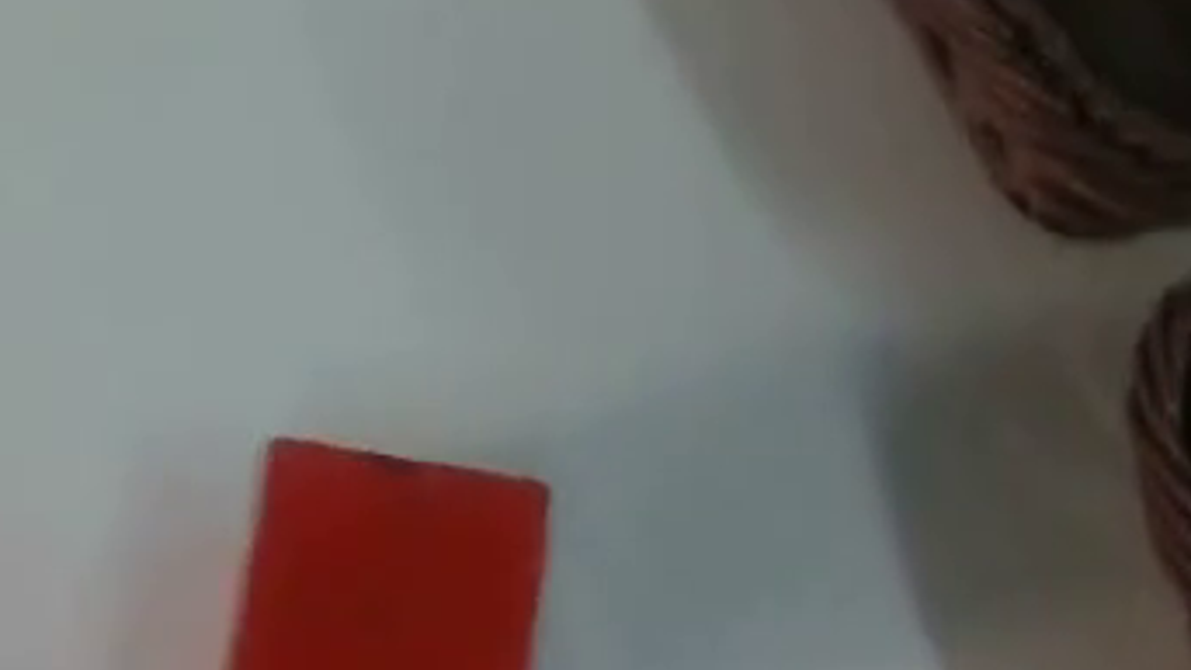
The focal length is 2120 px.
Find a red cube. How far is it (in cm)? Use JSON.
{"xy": [380, 661], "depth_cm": 34.0}
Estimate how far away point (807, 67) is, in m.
0.456
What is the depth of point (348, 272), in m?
0.426
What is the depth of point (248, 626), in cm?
34.2
